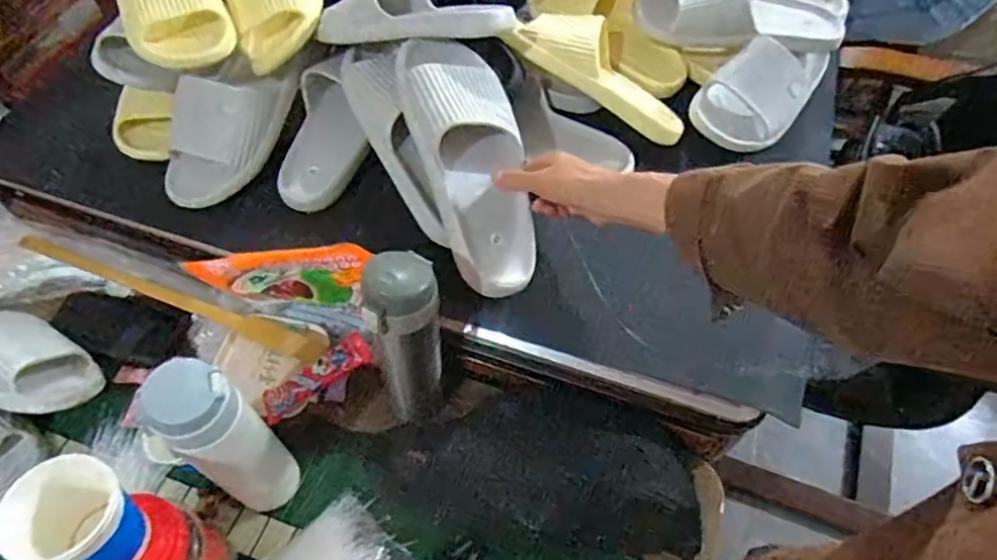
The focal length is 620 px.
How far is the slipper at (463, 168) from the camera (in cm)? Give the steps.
Edge pixels: (427, 40), (515, 294)
True size across the view ≈ 27.5 cm
Apparent size = √((515 − 427)² + (294 − 40)²) = 269 px
Distance from the camera = focal length × true size / apparent size = 620 × 27.5 / 269 = 63.4 cm
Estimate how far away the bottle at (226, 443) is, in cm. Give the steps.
Edge pixels: (150, 372), (295, 494)
True size across the view ≈ 16.4 cm
Apparent size = √((295 − 150)² + (494 − 372)²) = 189 px
Distance from the camera = focal length × true size / apparent size = 620 × 16.4 / 189 = 53.8 cm
